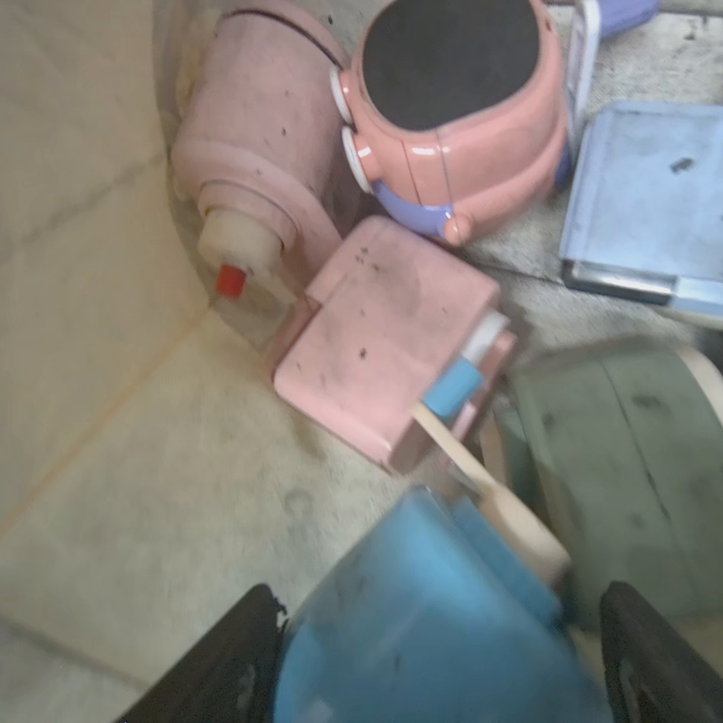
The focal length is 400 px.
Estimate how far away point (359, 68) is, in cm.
13.8
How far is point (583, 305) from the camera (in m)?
0.183
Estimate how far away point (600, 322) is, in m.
0.179
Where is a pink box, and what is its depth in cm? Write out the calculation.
Pixel: (380, 325)
Edges: (331, 430), (436, 247)
Size in pixels = √((436 - 331)² + (430 - 247)²) = 211 px
Physical size ≈ 7.5 cm
Distance = focal length × physical size / size in pixels = 400 × 7.5 / 211 = 14.2 cm
